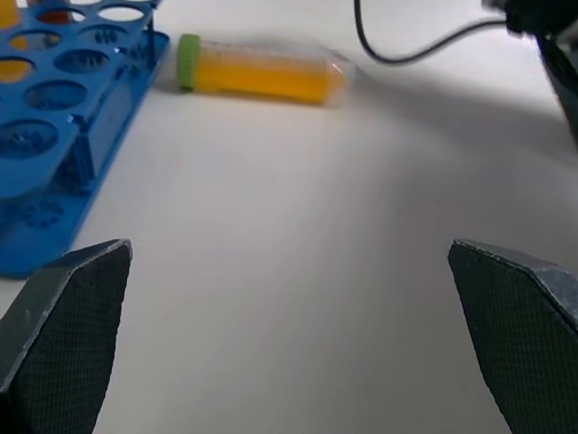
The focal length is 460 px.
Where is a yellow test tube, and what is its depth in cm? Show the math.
Pixel: (213, 68)
Opposite edges: (177, 60), (345, 89)
Apparent size = √((345 - 177)² + (89 - 60)²) = 170 px
Real size ≈ 11.4 cm
Distance from the camera = focal length × real size / apparent size = 460 × 11.4 / 170 = 30.8 cm
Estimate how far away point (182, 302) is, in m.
0.183
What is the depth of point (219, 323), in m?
0.177
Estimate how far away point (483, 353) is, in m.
0.088
